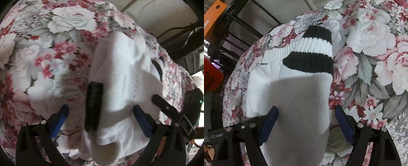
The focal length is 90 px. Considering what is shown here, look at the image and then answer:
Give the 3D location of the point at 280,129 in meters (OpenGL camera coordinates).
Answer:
(-0.036, -0.066, -0.112)

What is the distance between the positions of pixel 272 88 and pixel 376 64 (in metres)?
0.17

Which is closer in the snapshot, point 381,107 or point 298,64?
point 381,107

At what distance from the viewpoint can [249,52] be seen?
1.076 feet

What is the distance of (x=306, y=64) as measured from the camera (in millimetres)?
116

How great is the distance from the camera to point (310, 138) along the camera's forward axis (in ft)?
0.30

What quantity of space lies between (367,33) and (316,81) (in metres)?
0.11

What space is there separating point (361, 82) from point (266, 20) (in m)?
0.88

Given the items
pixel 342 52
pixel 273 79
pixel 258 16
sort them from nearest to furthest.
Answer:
1. pixel 342 52
2. pixel 273 79
3. pixel 258 16

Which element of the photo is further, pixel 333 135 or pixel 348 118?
pixel 333 135

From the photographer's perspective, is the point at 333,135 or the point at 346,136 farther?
the point at 333,135

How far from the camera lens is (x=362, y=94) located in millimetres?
96

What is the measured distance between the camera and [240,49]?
0.55 m

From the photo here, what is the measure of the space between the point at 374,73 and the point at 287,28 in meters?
0.24

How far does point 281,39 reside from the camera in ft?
0.73

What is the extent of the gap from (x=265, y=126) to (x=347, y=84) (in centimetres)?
11.1

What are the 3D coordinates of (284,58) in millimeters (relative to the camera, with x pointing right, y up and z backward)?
(-37, 41, -149)

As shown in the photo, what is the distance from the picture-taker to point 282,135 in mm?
109

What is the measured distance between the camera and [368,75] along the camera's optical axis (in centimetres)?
9.7

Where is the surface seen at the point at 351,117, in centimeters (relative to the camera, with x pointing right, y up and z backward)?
(4.7, -3.6, -8.1)

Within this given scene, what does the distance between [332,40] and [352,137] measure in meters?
0.14

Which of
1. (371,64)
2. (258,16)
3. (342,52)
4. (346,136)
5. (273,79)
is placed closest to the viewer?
(346,136)

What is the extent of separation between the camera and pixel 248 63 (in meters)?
0.31
